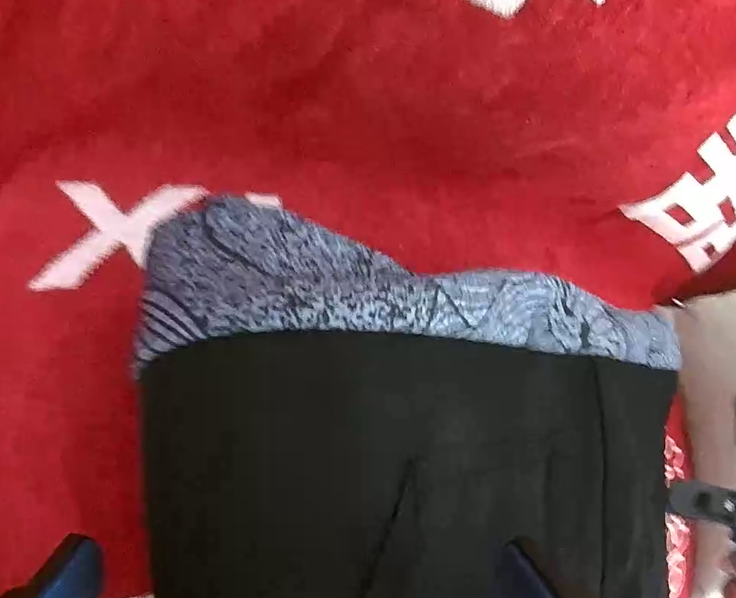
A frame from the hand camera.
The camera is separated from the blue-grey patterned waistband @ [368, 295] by 12.0 cm.
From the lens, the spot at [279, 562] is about 9.1 cm away.
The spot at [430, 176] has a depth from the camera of 25.3 cm.
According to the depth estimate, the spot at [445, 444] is 12.4 cm from the camera.
